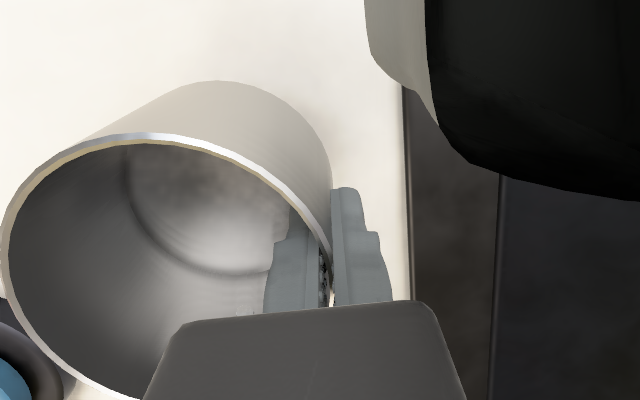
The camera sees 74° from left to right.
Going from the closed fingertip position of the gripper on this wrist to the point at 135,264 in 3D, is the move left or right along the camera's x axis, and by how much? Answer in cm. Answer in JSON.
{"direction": "left", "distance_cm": 8.9}

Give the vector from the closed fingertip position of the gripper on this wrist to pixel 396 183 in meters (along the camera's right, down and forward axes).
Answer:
(0.045, -0.014, 0.096)

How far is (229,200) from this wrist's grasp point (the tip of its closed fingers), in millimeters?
62

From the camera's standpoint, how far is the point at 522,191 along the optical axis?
25.3 cm

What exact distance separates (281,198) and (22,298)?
11.0 cm

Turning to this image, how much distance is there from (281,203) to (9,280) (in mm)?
112

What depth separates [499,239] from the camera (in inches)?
10.54

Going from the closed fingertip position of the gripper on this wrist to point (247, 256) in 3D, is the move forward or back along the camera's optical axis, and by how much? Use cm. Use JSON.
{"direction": "forward", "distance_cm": 5.3}

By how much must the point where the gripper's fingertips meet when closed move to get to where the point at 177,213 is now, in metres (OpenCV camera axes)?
(-0.074, 0.003, 0.043)

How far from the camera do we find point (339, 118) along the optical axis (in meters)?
0.248

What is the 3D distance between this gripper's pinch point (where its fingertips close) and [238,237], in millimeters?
68

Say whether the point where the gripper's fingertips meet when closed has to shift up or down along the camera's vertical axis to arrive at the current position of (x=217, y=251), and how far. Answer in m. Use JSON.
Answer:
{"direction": "down", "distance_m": 0.023}

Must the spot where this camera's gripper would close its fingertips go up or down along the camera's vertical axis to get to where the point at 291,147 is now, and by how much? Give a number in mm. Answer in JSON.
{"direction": "up", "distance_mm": 21}

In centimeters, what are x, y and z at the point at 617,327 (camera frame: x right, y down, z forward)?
(20.7, 8.9, 29.5)

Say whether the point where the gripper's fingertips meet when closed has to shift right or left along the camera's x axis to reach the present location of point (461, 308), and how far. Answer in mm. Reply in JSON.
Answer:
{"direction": "right", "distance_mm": 95}

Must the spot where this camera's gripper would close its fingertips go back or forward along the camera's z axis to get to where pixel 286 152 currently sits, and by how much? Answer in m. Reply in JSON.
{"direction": "back", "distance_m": 0.031}

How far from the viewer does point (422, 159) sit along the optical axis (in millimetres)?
249

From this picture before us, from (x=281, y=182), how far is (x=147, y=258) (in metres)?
0.122

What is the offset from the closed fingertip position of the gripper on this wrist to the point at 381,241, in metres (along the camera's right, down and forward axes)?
(0.038, 0.024, 0.114)

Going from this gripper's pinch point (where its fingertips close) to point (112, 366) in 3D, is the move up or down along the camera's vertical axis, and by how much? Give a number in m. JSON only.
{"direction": "down", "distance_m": 0.058}
